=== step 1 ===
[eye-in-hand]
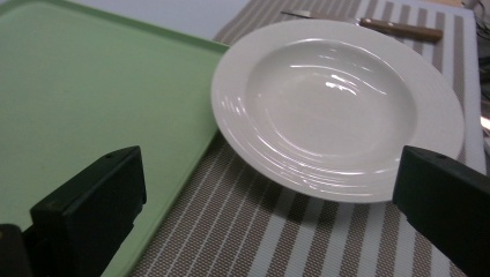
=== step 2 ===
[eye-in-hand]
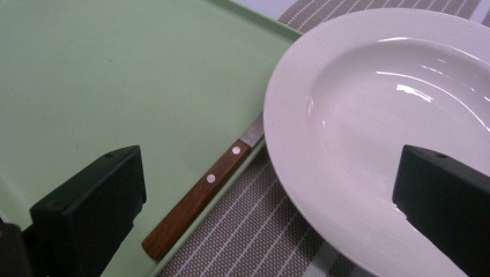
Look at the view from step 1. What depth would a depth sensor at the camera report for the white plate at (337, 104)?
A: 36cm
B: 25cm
B
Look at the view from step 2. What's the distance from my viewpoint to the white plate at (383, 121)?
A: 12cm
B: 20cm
B
